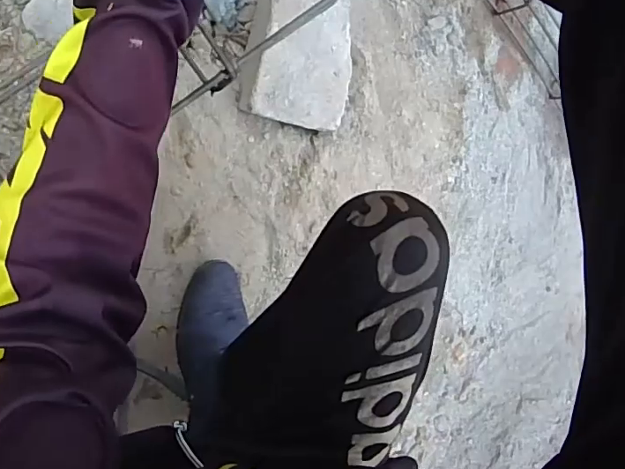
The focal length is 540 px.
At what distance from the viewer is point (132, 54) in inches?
10.27

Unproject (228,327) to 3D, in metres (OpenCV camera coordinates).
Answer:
(-0.108, 0.124, 0.708)

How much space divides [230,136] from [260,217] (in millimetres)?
119

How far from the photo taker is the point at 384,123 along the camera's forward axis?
81.9cm

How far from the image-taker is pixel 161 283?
67.1cm

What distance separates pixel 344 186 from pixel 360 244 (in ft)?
1.327

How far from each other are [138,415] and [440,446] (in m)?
0.601

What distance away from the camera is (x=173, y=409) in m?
0.682

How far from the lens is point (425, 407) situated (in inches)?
38.22

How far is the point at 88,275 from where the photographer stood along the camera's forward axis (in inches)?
10.32

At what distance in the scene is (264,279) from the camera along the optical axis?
0.768m

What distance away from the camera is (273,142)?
0.755 metres

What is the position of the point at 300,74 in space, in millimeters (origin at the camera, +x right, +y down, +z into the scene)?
(-12, -214, 712)

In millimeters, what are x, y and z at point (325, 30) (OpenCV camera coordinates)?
(27, -277, 714)

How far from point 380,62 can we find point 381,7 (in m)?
0.096

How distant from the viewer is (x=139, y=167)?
279 millimetres
